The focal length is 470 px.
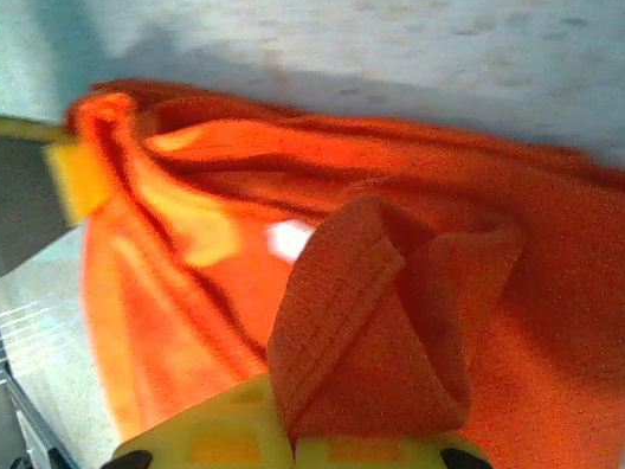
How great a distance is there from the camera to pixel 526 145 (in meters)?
0.092

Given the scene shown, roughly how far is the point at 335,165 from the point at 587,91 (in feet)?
0.180

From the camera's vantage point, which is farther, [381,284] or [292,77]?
[292,77]

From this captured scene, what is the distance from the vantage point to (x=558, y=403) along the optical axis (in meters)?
0.098

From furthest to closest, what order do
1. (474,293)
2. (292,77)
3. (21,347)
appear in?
(21,347) > (292,77) > (474,293)

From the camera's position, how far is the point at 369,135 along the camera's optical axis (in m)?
0.111

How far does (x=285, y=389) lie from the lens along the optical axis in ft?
0.241

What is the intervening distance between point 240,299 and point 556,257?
95 mm

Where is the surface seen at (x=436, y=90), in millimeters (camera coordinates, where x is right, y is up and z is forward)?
(27, 31, 102)

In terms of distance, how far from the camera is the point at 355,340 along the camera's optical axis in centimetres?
7.2

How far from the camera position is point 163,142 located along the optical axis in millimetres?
137

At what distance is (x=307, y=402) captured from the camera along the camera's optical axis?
2.81 inches

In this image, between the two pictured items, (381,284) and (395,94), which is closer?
(381,284)

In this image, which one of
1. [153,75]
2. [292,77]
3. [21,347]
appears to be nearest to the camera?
[292,77]

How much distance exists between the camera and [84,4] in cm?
19.8

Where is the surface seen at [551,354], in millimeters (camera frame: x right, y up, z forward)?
(48, -24, 96)

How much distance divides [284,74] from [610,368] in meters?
0.104

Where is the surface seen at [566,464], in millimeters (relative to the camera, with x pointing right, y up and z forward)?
(53, -48, 100)

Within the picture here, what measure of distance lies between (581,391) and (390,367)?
0.049 metres

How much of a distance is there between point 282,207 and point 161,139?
0.149ft

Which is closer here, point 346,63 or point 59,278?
point 346,63

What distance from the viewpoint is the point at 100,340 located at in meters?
0.231

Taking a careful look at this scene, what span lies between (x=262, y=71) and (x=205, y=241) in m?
0.056
